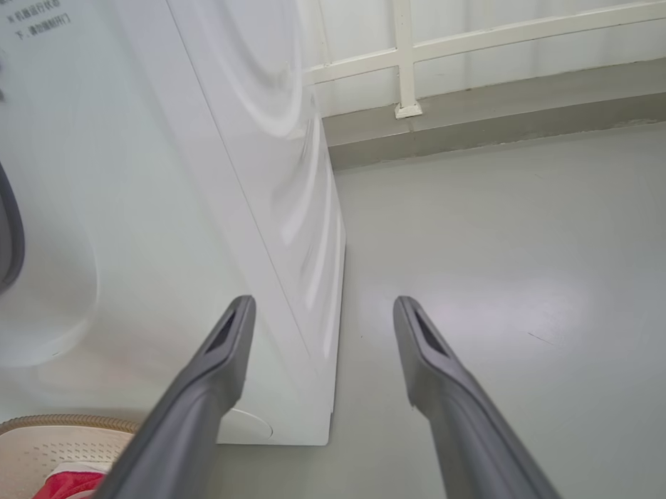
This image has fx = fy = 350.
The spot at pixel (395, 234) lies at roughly 774 mm from the camera.
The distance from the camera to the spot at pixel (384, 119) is 1127 mm.
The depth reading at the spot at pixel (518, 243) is 678 mm.
